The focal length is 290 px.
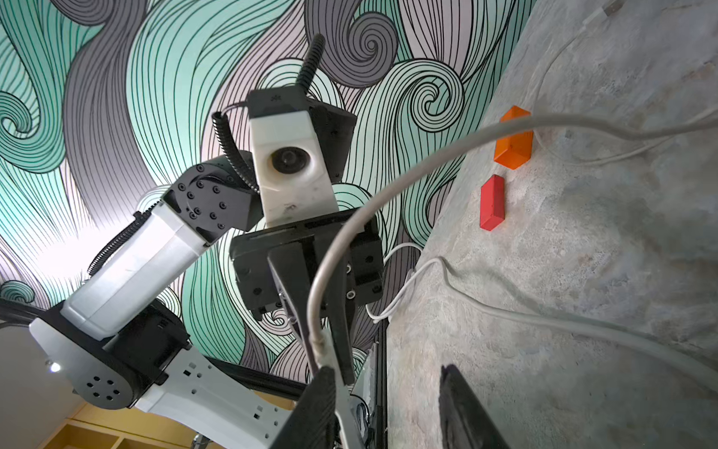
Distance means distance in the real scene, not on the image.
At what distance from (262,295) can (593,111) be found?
0.969 ft

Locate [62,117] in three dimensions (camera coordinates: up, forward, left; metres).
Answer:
(0.202, 0.623, 0.591)

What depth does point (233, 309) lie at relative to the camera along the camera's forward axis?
2.508 feet

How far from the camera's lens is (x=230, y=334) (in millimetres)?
799

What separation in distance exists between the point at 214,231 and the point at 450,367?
26.8cm

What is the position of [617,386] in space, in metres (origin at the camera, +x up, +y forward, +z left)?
(-0.083, 0.148, -0.141)

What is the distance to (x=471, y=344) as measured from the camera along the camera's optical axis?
294mm

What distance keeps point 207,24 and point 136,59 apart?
15.5 centimetres

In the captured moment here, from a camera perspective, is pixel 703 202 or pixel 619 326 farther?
pixel 619 326

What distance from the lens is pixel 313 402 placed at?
79 mm

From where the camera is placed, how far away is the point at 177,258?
0.31 meters

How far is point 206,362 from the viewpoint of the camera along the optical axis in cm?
41.8

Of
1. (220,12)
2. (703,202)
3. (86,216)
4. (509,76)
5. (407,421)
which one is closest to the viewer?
(703,202)

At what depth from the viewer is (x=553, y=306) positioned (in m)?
0.20

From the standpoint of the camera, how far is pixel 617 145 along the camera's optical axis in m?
0.19

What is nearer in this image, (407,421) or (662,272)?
(662,272)

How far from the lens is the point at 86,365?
13.03 inches

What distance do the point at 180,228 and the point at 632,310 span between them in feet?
1.17

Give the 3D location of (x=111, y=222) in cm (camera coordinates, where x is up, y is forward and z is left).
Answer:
(0.7, 70.5, 56.1)

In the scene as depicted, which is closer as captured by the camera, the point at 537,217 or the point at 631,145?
the point at 631,145

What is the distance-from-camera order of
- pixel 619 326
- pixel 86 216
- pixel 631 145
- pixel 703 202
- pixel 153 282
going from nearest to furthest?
1. pixel 703 202
2. pixel 619 326
3. pixel 631 145
4. pixel 153 282
5. pixel 86 216

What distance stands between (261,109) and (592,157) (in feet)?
0.78

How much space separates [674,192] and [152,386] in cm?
51.2
